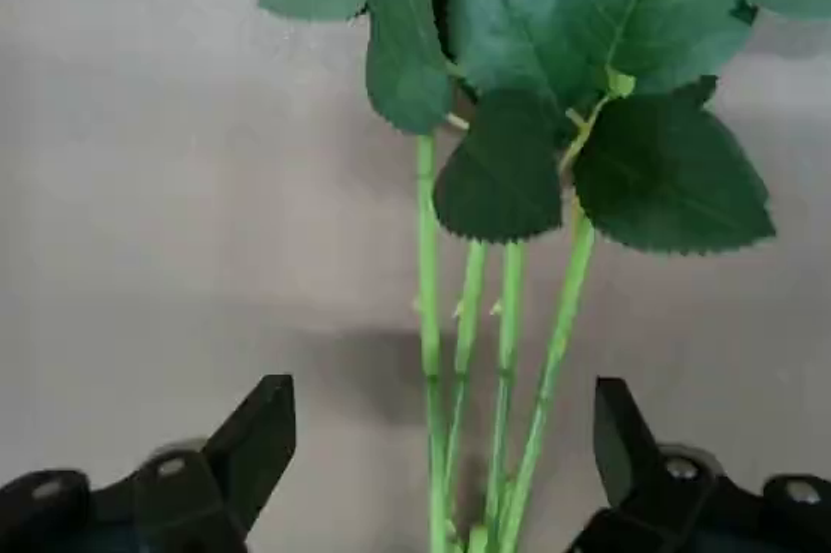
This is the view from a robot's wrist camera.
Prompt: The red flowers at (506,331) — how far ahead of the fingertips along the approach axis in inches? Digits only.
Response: 1.2

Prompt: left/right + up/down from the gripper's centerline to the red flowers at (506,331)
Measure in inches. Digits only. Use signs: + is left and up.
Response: [-0.7, +0.2]

